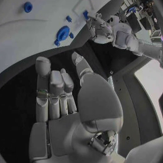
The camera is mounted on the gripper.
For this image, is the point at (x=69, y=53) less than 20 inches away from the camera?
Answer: No.
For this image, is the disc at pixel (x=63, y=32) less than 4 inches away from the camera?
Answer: No.
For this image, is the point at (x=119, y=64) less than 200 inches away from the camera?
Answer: Yes.
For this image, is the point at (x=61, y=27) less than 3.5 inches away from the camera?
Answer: No.
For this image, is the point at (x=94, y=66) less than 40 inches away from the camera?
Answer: No.
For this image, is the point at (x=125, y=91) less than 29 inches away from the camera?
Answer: No.
